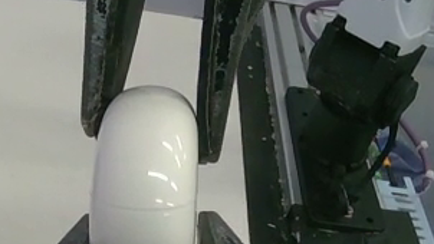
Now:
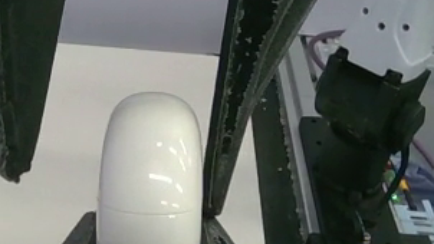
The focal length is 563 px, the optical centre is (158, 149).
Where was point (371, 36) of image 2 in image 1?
[371, 6]
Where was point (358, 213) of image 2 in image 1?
[343, 186]
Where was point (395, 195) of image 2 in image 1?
[378, 171]
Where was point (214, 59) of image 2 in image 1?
[197, 22]
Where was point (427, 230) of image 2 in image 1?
[408, 207]
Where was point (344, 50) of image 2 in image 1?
[341, 19]
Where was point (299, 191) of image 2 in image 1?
[283, 162]
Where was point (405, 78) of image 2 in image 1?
[402, 51]
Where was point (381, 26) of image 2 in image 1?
out of view
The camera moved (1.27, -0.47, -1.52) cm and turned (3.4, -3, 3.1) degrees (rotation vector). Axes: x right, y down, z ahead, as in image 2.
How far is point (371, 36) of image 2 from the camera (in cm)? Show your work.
Match in image 1: (371, 6)
Lens distortion: small
Corrected for the turn = (371, 6) rotated by (-3.4, 3, -3.1) degrees = (395, 26)
Parallax in x = 395 - 371 = 24 px
Pixels from centre = 395 - 158 = 237 px
Depth = (focal length · move right - pixels from centre · move ahead) / parallax = (563 · 1.27 - 237 · (-1.52)) / 24 = (715.01 - (-360.24)) / 24 = 1075.25 / 24 = 44.8 cm
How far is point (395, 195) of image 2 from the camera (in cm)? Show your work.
Match in image 1: (378, 171)
Lens distortion: small
Corrected for the turn = (378, 171) rotated by (-3.4, 3, -3.1) degrees = (415, 192)
Parallax in x = 415 - 395 = 20 px
Pixels from centre = 415 - 158 = 257 px
Depth = (focal length · move right - pixels from centre · move ahead) / parallax = (563 · 1.27 - 257 · (-1.52)) / 20 = (715.01 - (-390.64)) / 20 = 1105.65 / 20 = 55.3 cm
